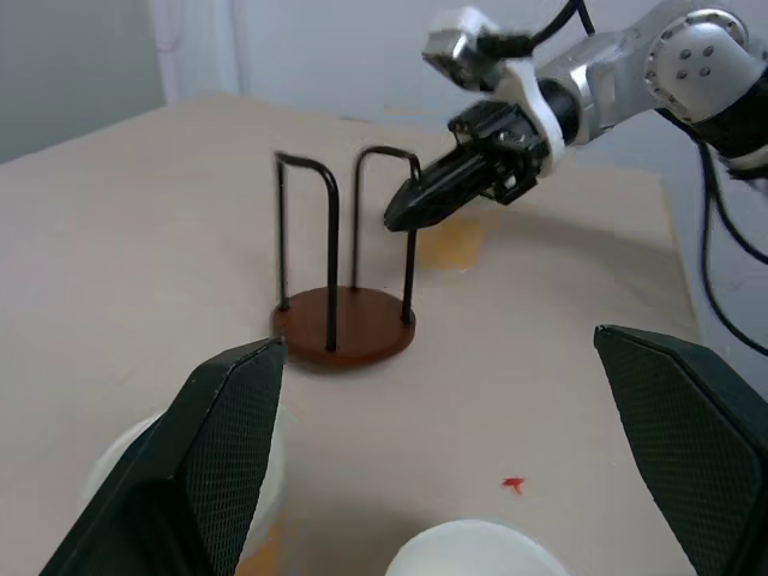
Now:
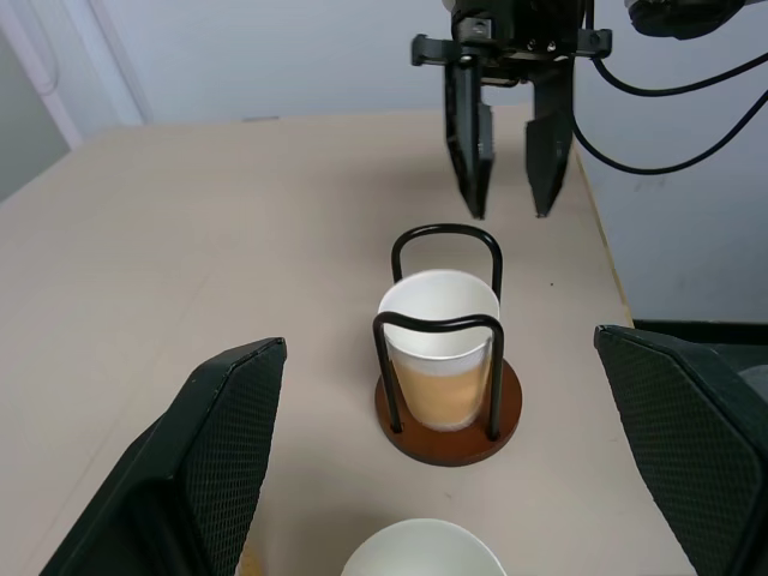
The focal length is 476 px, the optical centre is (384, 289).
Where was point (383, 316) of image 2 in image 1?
moved
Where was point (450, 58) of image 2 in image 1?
moved
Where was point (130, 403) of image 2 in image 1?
[168, 338]
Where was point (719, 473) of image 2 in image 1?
on the gripper
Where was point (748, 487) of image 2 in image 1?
on the gripper
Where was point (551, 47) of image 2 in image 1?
moved
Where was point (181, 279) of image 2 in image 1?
[247, 237]
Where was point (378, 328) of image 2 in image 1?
moved
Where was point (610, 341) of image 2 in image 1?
on the gripper
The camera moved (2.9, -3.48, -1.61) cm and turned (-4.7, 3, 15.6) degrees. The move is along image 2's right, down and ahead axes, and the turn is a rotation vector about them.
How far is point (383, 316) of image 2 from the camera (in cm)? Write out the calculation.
Match in image 1: it moved, so can't triangulate
Estimated depth ≈ 25.0 cm
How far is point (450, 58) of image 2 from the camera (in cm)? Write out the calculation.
Match in image 1: it moved, so can't triangulate
Estimated depth ≈ 21.3 cm
